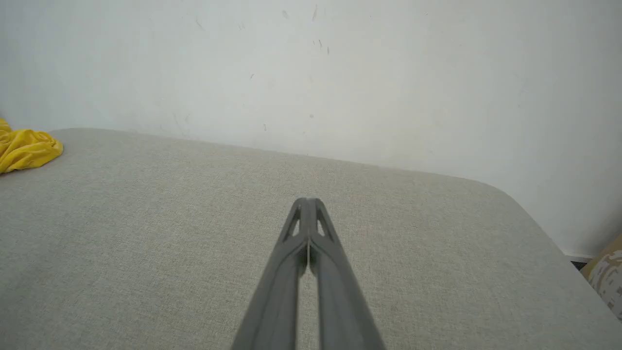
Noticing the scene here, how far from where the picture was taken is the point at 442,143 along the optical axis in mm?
583

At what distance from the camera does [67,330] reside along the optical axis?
20.4cm

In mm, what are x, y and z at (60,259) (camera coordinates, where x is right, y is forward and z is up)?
(-269, 250, -95)

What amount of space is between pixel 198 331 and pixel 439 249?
28.3 centimetres

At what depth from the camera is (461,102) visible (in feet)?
1.723

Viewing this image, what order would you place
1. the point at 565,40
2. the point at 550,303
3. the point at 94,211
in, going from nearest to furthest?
the point at 550,303
the point at 94,211
the point at 565,40

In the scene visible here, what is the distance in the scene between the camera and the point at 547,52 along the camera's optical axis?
17.64 inches

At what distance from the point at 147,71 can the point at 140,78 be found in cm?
3.5

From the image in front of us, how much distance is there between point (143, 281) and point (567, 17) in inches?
30.72

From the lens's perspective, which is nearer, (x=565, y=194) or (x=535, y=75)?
(x=535, y=75)

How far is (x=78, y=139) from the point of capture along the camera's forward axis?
50.7cm

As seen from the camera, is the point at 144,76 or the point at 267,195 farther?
the point at 144,76

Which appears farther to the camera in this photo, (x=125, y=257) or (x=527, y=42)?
(x=527, y=42)

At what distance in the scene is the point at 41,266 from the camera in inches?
9.56

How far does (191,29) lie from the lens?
539 millimetres

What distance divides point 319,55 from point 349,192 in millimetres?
318

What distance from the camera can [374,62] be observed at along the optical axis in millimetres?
513

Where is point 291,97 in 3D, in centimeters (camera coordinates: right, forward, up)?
(-4.2, 58.4, 18.2)

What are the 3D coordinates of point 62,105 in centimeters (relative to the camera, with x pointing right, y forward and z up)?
(-76.2, 71.8, 20.9)

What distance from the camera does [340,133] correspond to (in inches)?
24.15

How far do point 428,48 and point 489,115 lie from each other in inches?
8.26

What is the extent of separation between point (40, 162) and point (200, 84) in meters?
0.351

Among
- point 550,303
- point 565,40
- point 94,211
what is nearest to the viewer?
point 550,303
